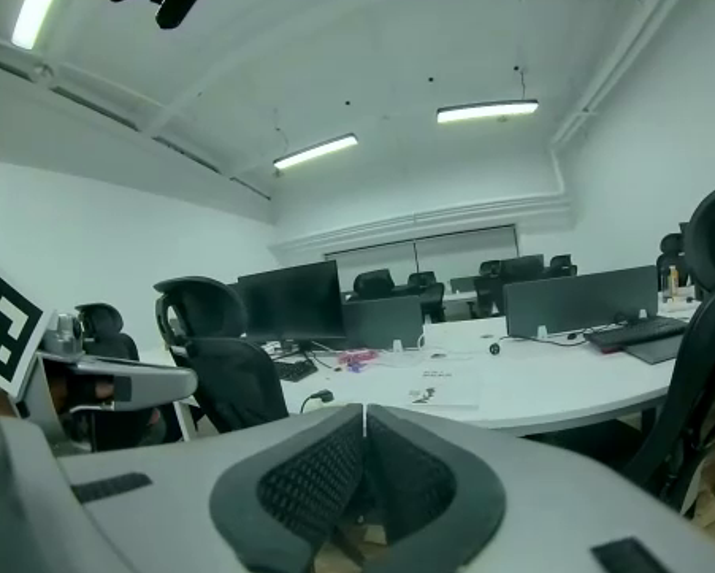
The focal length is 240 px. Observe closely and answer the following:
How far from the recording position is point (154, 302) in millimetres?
2300

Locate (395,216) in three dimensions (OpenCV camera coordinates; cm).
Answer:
(60.4, -111.4, 369.7)

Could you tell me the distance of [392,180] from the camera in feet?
12.551

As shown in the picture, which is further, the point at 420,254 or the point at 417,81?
the point at 420,254

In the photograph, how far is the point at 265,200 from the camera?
455.2cm

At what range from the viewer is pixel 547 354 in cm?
70.2

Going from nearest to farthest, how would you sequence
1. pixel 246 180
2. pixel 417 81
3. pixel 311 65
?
pixel 311 65, pixel 417 81, pixel 246 180

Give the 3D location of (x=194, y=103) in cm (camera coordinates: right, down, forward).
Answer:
(-203.0, -223.9, 220.0)

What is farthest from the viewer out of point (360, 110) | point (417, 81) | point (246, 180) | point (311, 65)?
point (246, 180)

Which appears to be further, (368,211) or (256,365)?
(368,211)

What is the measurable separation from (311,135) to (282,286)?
10.348ft

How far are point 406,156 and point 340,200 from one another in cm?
139.7

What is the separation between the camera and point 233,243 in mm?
3636

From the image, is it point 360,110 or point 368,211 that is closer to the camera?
point 360,110

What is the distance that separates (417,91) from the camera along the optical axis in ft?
8.269

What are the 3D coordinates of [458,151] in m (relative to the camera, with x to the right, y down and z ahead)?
(1.646, -2.206, 3.415)

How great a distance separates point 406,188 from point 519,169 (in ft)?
6.138

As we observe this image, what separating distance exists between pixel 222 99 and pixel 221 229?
6.147 ft

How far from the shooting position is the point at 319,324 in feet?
3.589

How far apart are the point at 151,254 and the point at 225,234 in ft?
4.266

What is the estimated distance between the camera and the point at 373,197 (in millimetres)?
3962

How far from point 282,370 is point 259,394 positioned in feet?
1.658

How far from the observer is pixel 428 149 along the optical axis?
3572mm
